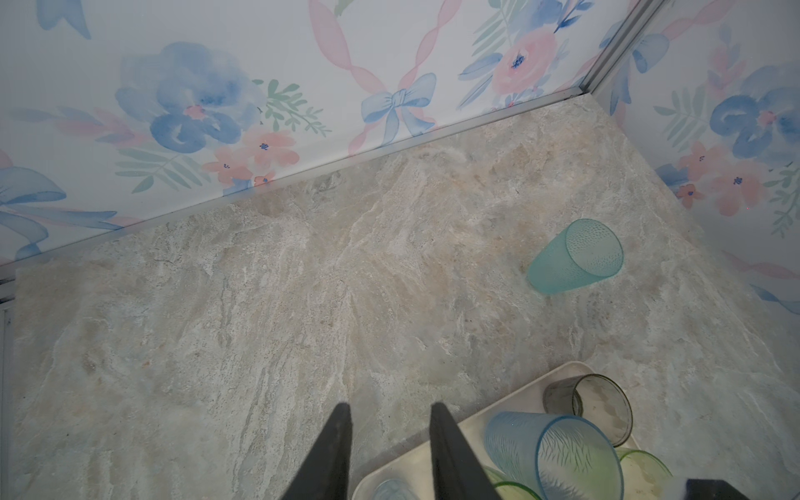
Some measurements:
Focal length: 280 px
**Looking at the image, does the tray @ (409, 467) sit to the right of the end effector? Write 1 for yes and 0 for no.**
1

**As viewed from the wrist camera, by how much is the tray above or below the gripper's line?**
Jog 0.305 m down.

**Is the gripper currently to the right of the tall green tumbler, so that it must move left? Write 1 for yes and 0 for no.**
0

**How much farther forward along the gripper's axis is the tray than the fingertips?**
Around 0.144 m forward.

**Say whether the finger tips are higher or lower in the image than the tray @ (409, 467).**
The finger tips are higher in the image.

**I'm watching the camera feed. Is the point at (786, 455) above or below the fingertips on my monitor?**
In the shot, the point at (786, 455) is below the fingertips.

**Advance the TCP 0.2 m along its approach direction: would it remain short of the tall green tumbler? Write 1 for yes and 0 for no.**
1

